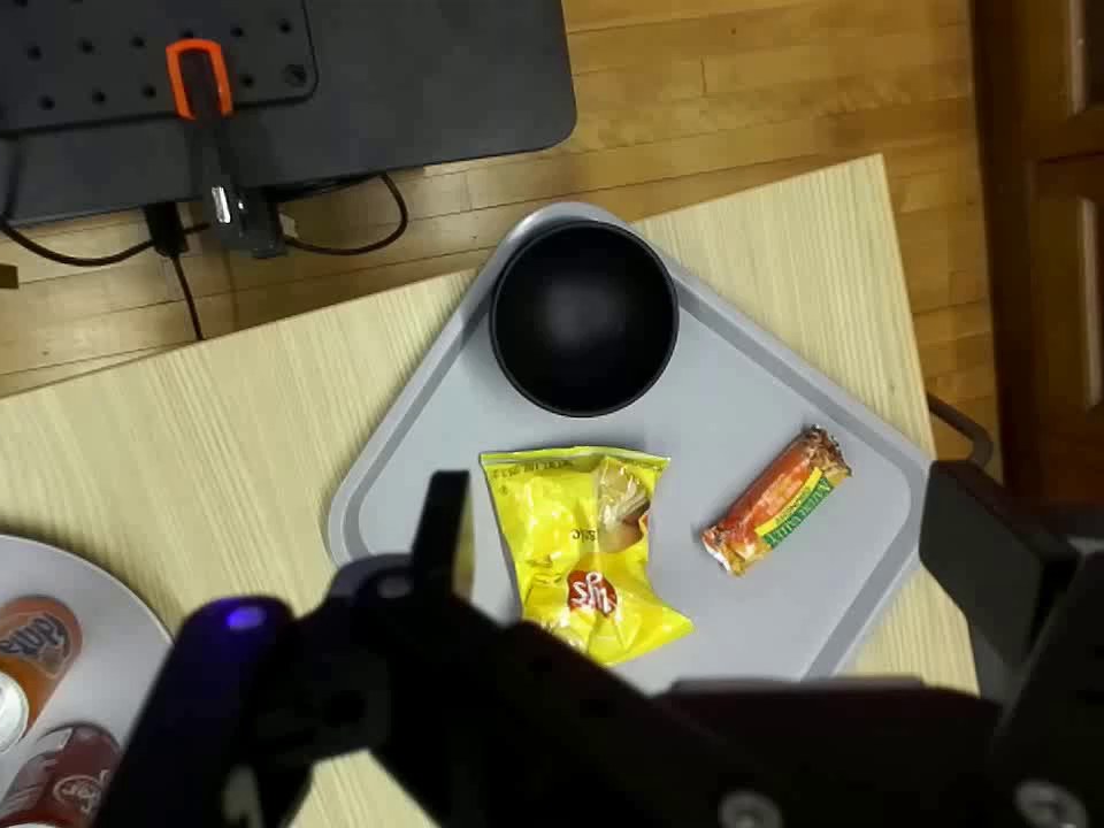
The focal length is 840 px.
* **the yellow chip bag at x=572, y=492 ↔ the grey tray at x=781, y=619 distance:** 221 mm
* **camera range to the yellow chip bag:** 567 mm
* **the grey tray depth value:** 660 mm
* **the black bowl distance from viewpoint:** 575 mm
